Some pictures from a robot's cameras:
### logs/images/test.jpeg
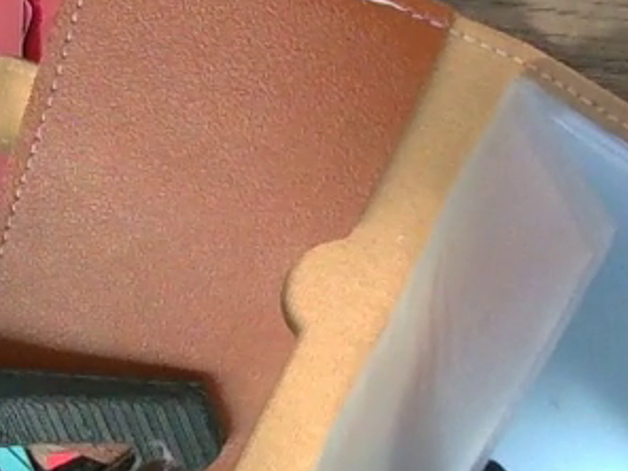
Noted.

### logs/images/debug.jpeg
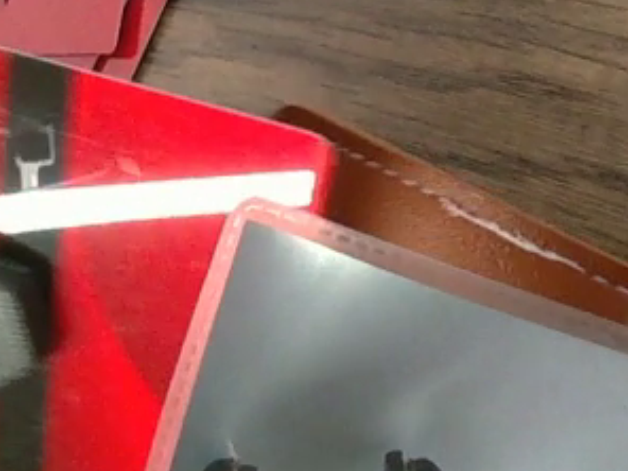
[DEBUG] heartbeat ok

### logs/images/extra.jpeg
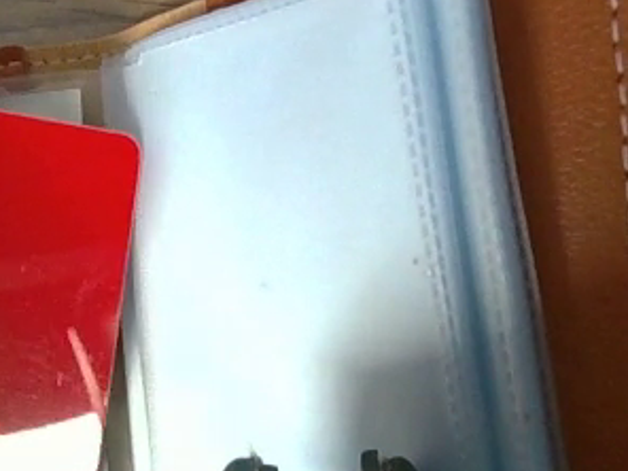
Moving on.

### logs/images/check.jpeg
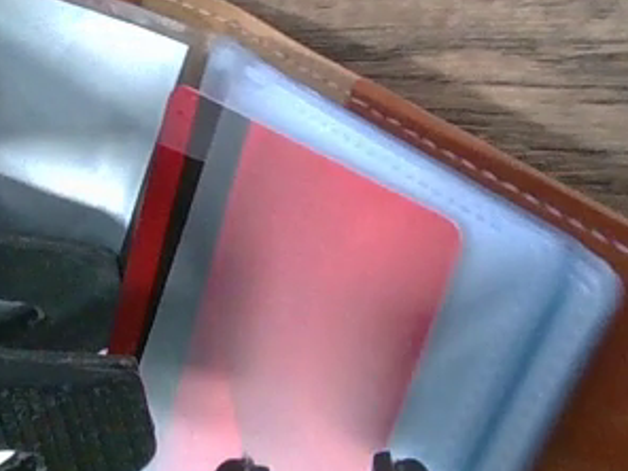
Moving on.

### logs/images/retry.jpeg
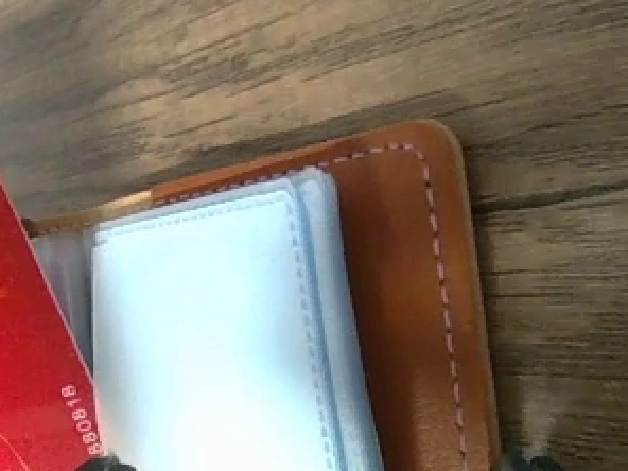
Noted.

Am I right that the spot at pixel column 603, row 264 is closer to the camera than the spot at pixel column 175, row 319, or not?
Yep
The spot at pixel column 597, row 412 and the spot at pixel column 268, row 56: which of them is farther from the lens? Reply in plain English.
It's the spot at pixel column 268, row 56.
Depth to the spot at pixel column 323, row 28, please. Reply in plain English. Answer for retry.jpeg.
That's 117 mm.
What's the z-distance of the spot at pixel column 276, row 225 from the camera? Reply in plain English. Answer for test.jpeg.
Estimated at 140 mm.
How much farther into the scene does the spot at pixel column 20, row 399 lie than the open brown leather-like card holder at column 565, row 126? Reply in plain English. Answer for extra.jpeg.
Looks like 46 mm.
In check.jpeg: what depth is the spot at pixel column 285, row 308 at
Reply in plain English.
The depth is 116 mm.
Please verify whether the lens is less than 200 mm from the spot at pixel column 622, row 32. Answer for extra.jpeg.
Yep
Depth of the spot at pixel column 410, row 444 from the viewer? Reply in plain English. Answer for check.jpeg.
Estimated at 105 mm.
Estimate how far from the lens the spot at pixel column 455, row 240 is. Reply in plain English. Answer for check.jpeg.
Roughly 99 mm from the viewpoint.
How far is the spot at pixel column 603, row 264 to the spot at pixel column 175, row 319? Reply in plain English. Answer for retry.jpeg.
65 mm
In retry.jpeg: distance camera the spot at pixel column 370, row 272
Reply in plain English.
It's 107 mm away.
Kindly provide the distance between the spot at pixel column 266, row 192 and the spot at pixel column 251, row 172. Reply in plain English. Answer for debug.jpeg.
That's roughly 3 mm.
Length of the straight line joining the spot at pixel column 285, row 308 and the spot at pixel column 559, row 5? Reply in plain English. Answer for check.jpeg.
Best guess: 53 mm.
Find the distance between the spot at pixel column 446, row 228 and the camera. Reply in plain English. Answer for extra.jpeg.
The depth is 83 mm.
